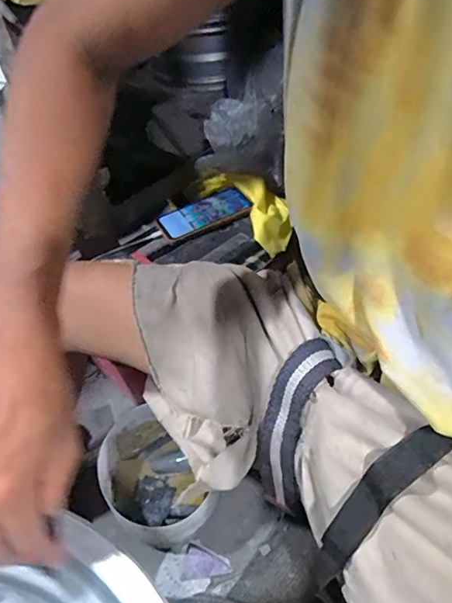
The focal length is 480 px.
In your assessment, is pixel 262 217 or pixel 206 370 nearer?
pixel 206 370

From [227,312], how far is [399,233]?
0.23 m

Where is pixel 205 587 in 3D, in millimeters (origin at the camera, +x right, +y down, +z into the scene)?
(-26, 349, 585)

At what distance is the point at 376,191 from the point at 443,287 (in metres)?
0.07

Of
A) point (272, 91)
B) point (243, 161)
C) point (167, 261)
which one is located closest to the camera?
point (167, 261)

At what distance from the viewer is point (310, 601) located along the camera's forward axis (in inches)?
21.61

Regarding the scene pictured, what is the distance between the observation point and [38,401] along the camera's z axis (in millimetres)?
306

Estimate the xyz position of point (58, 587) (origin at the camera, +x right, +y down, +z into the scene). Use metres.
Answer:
(-0.122, 0.208, 0.347)

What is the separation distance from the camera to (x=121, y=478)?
2.136ft

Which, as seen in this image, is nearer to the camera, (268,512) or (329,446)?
(329,446)

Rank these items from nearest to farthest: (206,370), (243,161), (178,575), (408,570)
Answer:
(408,570)
(206,370)
(178,575)
(243,161)

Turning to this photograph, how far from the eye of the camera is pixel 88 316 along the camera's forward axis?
56.9cm

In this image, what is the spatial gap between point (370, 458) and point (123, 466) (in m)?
0.43

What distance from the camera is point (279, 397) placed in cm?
39.6

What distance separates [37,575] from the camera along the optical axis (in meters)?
0.35

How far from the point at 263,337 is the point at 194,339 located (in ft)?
0.30

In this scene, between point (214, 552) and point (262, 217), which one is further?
point (262, 217)

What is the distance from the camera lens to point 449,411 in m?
0.28

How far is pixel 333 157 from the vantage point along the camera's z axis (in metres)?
0.28

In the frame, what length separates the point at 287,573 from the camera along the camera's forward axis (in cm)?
57.4

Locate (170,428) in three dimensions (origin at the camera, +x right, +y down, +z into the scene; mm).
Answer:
(-76, 173, 649)

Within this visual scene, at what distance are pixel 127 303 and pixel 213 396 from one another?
0.588 ft

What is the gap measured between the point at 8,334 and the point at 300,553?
1.510ft
